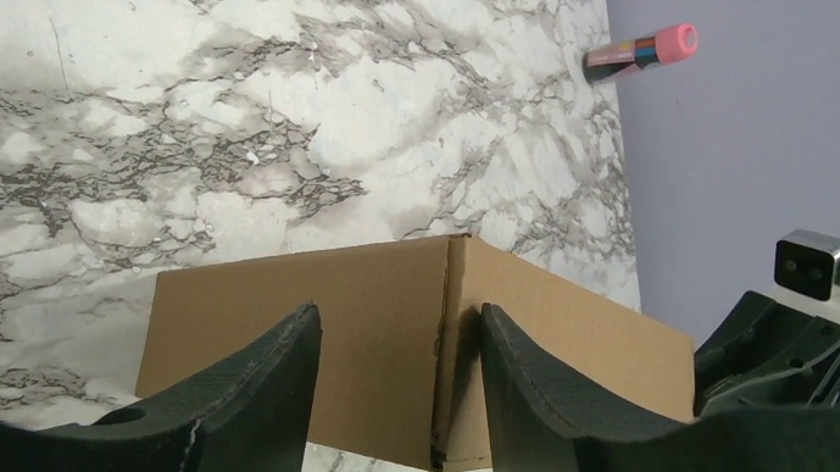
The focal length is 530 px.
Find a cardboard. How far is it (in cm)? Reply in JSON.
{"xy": [400, 292], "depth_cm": 15.4}
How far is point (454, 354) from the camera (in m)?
0.139
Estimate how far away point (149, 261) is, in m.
0.257
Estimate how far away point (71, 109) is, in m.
0.236
